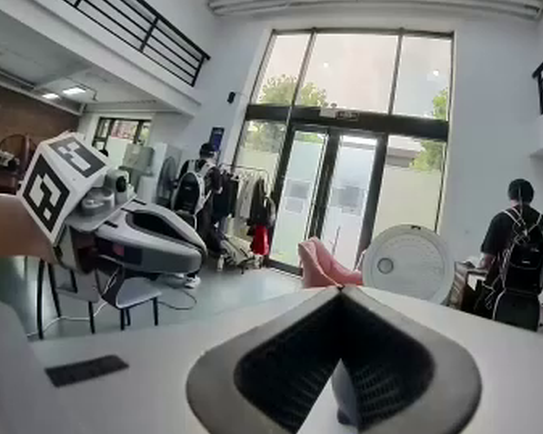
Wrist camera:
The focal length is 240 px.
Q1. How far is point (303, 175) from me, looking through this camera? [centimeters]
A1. Point (303, 175) is at a depth of 391.5 cm.

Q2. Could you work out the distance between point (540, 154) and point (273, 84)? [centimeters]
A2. The direct distance between point (540, 154) and point (273, 84) works out to 462.4 cm.

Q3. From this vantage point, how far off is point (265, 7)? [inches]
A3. The range from the camera to point (265, 7) is 150.4 in.

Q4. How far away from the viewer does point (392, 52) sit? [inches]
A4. From where the picture was taken, point (392, 52) is about 126.1 in away.

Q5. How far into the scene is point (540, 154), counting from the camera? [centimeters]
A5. Point (540, 154) lies at roughly 187.7 cm from the camera.

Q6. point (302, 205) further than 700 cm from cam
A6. no

